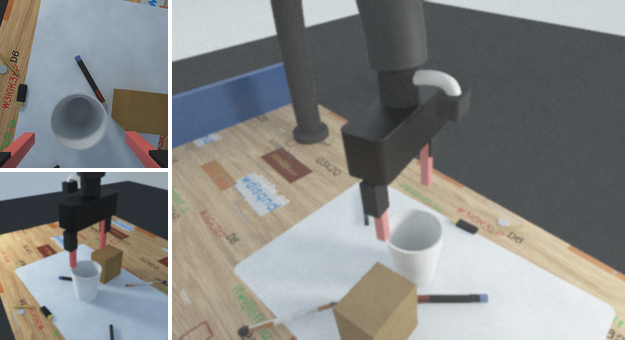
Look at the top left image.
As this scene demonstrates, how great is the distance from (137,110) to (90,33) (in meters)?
0.193

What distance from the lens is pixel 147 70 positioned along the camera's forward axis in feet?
0.971

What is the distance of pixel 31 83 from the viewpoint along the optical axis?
29.1 centimetres

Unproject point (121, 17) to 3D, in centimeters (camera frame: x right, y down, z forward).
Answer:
(8.4, -15.1, 29.7)

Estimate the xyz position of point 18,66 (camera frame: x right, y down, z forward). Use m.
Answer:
(-0.147, -0.039, 0.291)

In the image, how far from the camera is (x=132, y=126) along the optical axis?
19.9 centimetres

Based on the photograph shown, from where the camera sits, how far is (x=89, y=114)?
0.288 metres

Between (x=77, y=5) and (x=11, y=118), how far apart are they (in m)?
0.293

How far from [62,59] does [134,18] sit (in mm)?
186

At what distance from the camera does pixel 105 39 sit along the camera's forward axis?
0.295 m

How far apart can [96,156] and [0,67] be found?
11.41 inches

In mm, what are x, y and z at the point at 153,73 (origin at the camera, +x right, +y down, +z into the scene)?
(157, -24, 296)

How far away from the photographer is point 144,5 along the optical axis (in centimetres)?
29.8

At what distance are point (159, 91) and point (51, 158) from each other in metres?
0.284

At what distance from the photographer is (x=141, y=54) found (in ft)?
0.972

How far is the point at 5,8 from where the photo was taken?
1.164 m

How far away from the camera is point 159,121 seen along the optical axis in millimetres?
200
